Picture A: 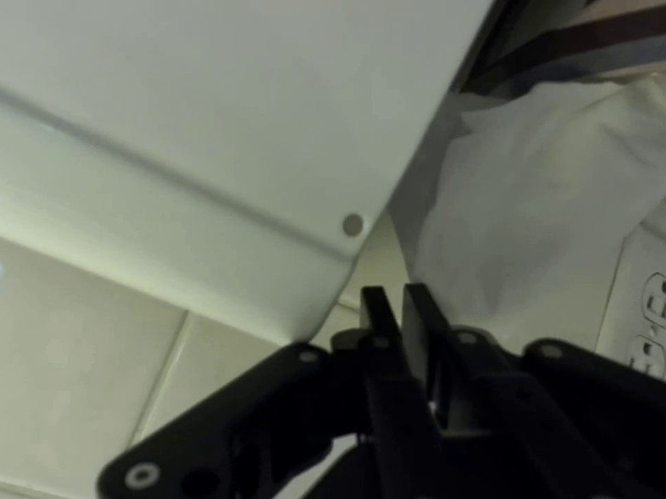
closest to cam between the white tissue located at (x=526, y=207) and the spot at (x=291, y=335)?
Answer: The spot at (x=291, y=335) is in front.
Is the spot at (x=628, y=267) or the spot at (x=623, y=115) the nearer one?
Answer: The spot at (x=623, y=115), I think.
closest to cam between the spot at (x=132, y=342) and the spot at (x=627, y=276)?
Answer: The spot at (x=132, y=342) is nearer.
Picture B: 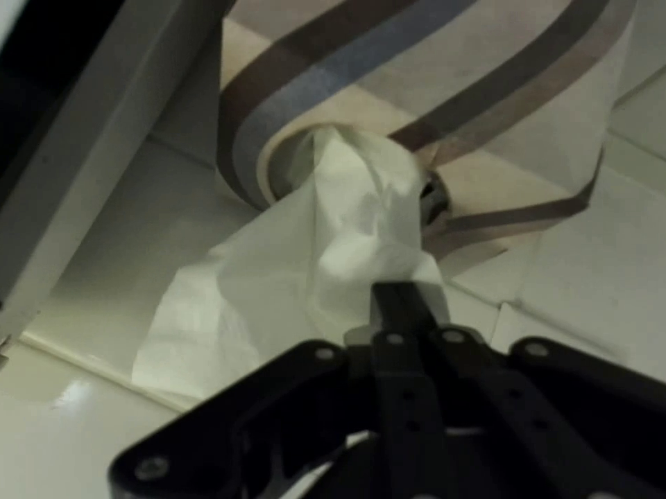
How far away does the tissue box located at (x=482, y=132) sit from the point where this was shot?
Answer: 14.3 cm from the camera.
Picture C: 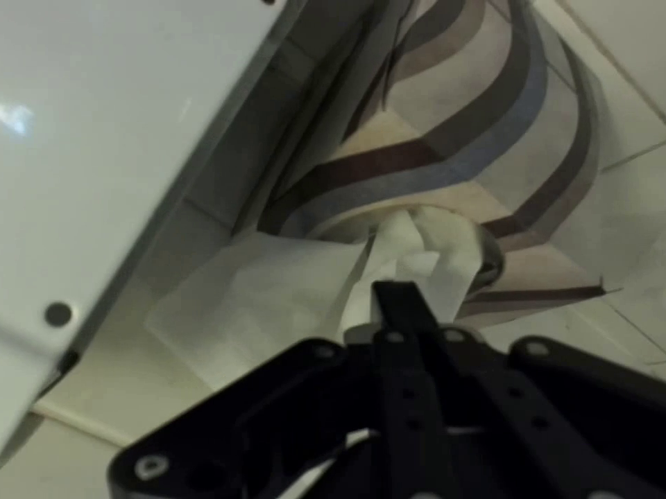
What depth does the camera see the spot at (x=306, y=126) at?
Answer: That's 22.1 cm.
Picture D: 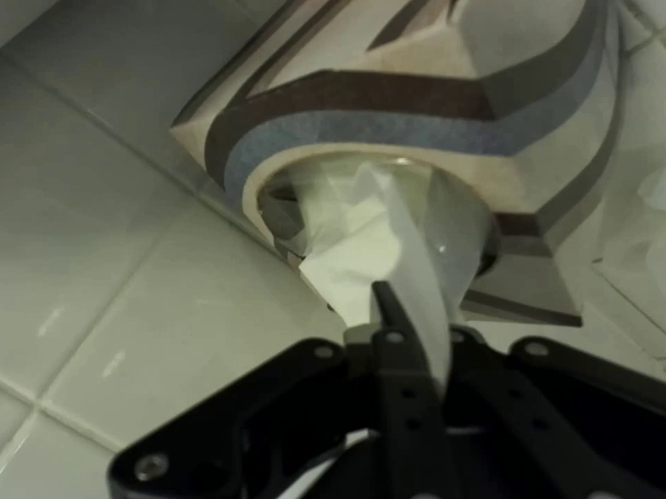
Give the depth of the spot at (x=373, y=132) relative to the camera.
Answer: It's 14.0 cm away.
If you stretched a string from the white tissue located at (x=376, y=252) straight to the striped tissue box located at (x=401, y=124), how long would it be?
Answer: They're about 3.8 cm apart.
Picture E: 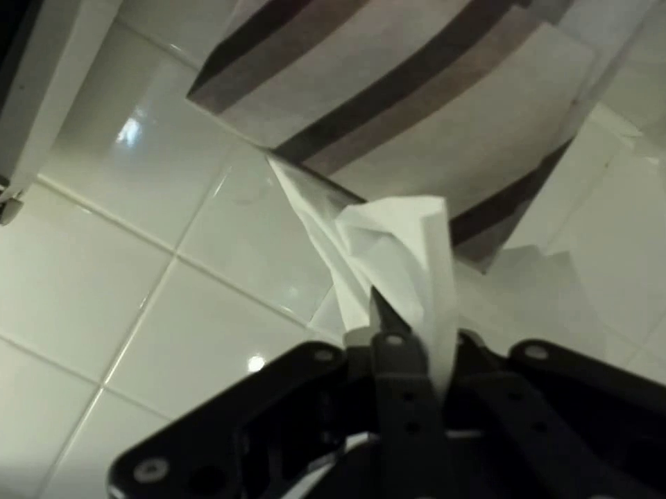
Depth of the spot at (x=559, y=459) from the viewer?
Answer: The depth is 8.0 cm.
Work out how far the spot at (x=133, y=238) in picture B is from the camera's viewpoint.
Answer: I'd estimate 23.0 cm.
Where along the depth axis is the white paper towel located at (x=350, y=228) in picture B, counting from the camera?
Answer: 15.6 cm or so.
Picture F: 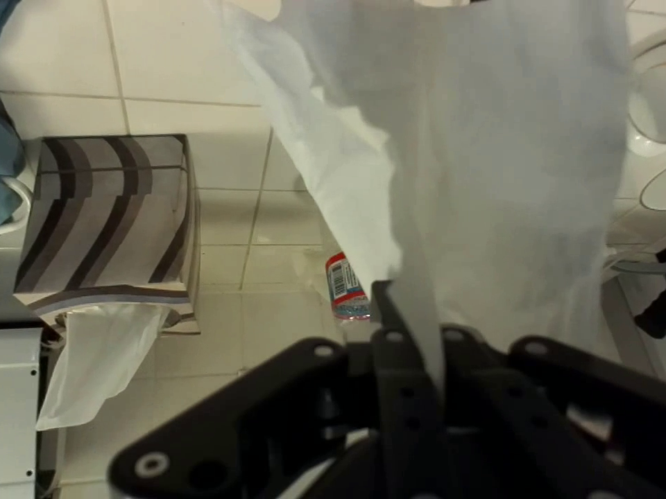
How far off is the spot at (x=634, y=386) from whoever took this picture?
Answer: The depth is 10.9 cm.
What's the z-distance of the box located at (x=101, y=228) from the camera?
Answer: It's 34.7 cm away.
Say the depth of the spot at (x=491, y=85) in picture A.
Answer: It's roughly 20.1 cm from the lens.
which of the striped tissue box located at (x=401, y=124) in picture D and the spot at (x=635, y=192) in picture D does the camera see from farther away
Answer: The spot at (x=635, y=192) in picture D, I'd say.
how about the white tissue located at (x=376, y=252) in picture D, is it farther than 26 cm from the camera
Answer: no
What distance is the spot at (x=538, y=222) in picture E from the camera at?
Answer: It's roughly 36.6 cm from the lens.
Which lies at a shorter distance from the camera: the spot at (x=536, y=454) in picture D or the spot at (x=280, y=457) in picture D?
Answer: That would be the spot at (x=536, y=454) in picture D.
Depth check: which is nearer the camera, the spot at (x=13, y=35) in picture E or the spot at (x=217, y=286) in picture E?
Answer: The spot at (x=13, y=35) in picture E is nearer.
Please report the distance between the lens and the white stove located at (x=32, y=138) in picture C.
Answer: Looks like 9.9 cm.
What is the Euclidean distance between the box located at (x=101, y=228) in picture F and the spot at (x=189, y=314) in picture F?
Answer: 9.2 cm
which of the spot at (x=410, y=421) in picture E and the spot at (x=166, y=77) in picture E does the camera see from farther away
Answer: It's the spot at (x=166, y=77) in picture E.
